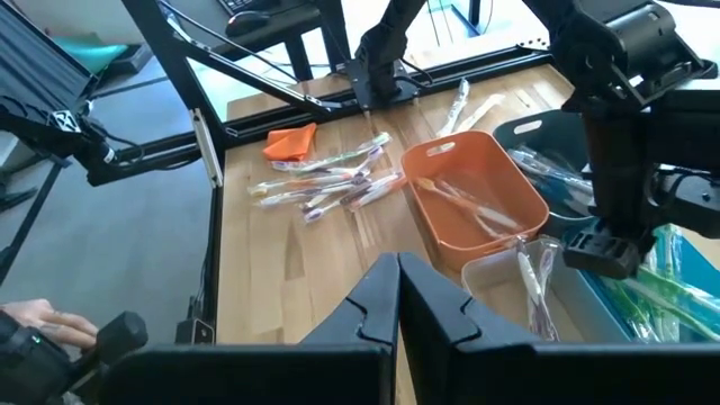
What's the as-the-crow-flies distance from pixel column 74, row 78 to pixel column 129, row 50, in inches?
20.1
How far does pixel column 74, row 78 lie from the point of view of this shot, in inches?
110.5
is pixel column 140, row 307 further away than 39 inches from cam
Yes.
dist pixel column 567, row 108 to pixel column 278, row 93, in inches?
20.7
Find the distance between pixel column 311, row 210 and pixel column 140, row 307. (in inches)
54.4
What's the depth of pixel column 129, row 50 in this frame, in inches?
122.1
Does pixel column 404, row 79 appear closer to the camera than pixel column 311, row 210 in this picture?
No.
